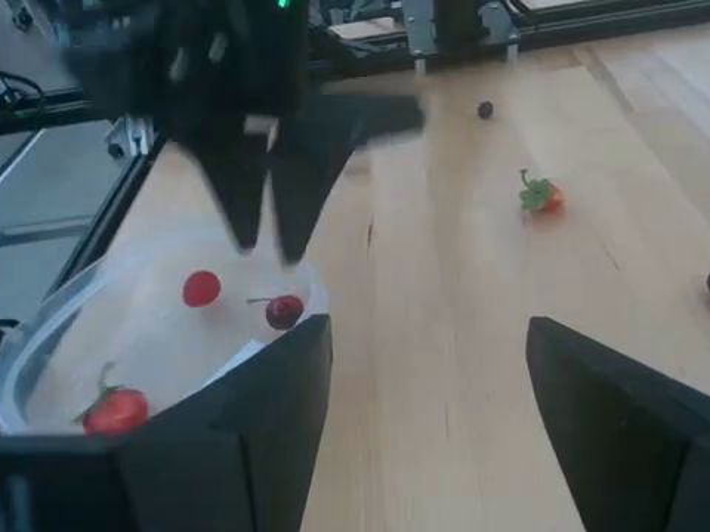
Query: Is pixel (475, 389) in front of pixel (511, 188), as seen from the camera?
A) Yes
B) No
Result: A
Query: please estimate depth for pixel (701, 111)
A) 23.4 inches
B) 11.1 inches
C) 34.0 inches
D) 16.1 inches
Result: D
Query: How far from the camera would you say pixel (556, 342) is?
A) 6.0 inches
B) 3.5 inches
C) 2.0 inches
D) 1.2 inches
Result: B
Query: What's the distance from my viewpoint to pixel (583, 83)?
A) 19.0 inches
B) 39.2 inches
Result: A
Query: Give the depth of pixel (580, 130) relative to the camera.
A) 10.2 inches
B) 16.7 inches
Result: B
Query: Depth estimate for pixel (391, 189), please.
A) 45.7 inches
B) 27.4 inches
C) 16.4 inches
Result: C
